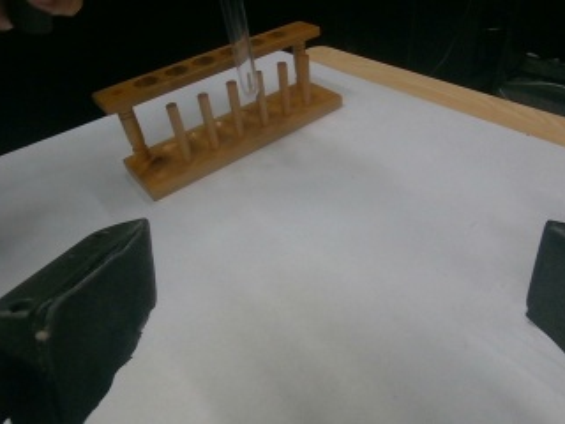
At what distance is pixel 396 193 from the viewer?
329 mm

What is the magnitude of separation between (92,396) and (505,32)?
1.76 metres

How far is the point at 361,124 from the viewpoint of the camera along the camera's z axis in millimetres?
418

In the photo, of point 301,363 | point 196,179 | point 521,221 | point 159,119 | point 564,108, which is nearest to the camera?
point 301,363

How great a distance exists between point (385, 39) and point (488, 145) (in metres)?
1.28

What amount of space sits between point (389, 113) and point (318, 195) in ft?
0.52

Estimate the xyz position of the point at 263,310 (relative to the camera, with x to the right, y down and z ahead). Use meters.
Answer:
(-0.012, 0.065, 0.257)

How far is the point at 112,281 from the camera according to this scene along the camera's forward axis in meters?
0.07

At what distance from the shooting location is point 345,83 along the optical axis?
49.6cm

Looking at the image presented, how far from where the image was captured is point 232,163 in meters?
0.39

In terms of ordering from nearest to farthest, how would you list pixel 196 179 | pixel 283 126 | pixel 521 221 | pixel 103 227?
pixel 521 221
pixel 103 227
pixel 196 179
pixel 283 126

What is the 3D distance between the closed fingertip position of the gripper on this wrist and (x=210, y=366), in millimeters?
158

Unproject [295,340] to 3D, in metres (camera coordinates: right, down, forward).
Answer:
(0.008, 0.079, 0.238)

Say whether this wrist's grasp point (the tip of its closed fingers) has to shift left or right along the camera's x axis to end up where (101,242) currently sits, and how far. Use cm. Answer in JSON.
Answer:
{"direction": "left", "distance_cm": 5.1}

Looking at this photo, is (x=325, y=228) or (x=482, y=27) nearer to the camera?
(x=325, y=228)

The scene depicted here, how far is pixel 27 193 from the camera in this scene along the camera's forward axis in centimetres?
38.9

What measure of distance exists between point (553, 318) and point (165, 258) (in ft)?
0.88

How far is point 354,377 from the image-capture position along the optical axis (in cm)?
21.7

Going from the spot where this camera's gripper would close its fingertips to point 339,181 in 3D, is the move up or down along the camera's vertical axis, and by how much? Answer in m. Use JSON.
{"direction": "up", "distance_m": 0.035}

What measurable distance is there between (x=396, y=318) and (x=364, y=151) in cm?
19.0

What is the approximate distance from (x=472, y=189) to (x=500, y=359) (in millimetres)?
154

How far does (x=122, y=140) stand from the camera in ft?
1.47

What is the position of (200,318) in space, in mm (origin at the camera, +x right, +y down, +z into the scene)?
(-54, 71, 258)

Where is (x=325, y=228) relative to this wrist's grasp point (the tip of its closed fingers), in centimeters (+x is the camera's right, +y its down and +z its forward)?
(2.1, 0.7, 19.5)

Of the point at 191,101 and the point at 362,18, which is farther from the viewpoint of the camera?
the point at 362,18

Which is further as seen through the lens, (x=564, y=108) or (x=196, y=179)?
(x=564, y=108)

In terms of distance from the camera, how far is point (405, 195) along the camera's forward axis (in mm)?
325
